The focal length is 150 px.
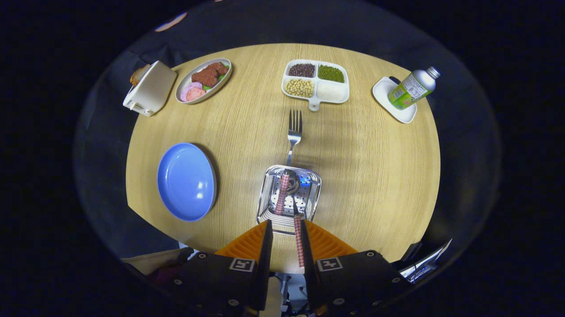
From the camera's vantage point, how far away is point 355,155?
257mm

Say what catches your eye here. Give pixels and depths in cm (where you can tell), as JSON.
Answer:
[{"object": "cream toaster", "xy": [150, 88]}, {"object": "round blue plate", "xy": [186, 182], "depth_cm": 28.7}, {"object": "matching red-checked handle", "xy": [299, 241]}, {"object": "small white saucer", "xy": [382, 90], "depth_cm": 25.9}, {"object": "square silvery wire cutlery holder", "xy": [310, 201]}]

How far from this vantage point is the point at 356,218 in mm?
235

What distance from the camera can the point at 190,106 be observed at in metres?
0.327

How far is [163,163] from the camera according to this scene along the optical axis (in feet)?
0.917

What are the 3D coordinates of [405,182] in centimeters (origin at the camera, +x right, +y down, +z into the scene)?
(26.9, 5.8, 23.1)

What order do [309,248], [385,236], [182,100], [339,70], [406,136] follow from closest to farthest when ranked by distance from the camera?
[309,248], [385,236], [406,136], [339,70], [182,100]

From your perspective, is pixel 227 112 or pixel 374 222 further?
pixel 227 112

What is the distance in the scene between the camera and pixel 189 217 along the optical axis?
0.850 ft

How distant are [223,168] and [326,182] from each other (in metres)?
0.206

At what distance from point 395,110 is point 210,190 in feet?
1.523

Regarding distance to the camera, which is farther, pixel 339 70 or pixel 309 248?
pixel 339 70

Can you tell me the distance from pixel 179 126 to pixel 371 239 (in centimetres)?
56.8

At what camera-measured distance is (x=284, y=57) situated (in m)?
0.316

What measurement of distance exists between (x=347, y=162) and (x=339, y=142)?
0.047 meters

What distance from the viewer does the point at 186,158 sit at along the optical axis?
0.294m

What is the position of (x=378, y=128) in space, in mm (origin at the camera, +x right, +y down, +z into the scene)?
(206, -77, 258)

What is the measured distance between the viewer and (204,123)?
12.22 inches
